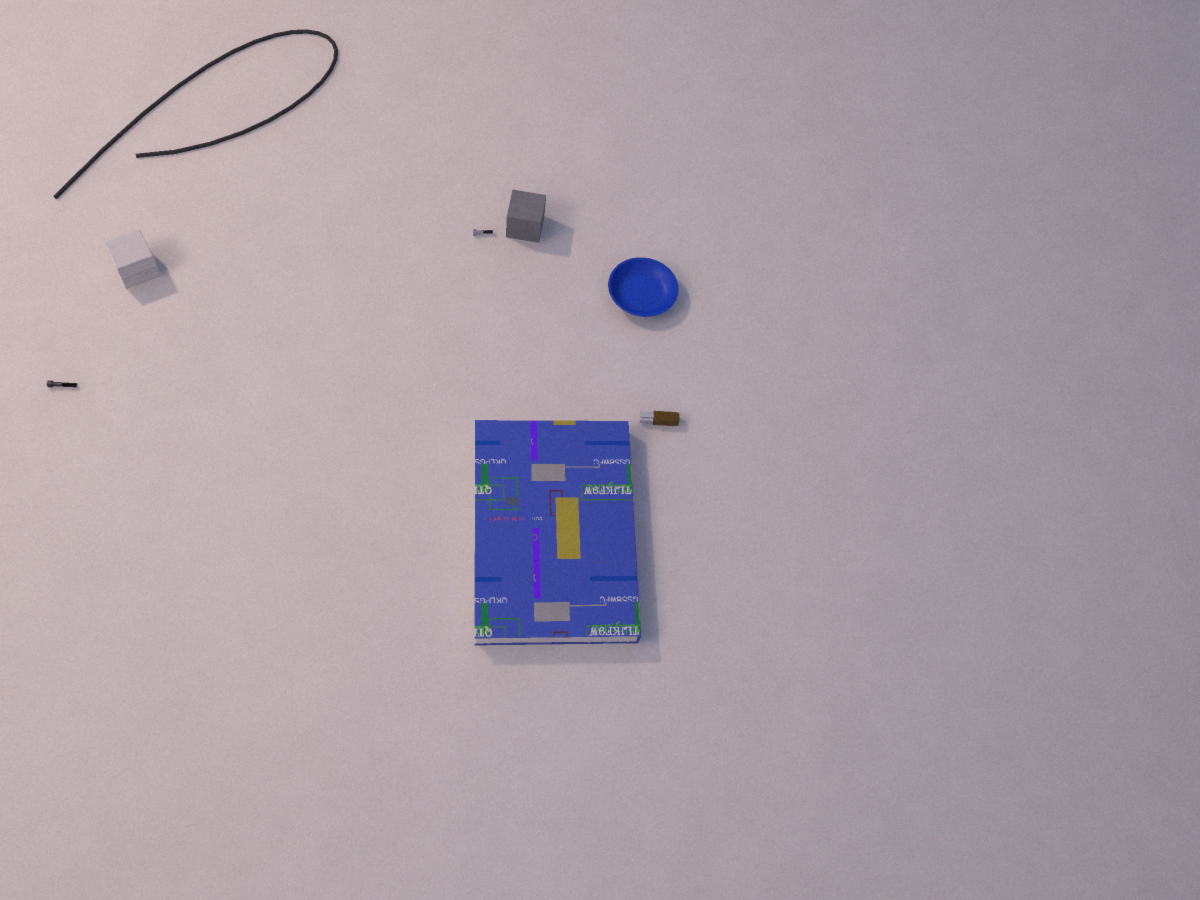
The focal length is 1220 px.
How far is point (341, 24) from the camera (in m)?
1.609
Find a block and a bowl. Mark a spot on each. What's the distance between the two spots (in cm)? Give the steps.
Block: pixel (525, 216), depth ≈ 144.9 cm
Bowl: pixel (643, 287), depth ≈ 146.4 cm
Offset across the image ≈ 16.3 cm
Depth offset = 146.4 - 144.9 = 1.5 cm
Distance = √(offset across the image² + depth offset²) = √(16.3² + 1.5²) = 16.4 cm
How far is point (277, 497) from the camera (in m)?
1.307
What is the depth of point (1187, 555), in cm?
137.6
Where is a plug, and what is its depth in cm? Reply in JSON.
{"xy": [660, 418], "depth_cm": 137.8}
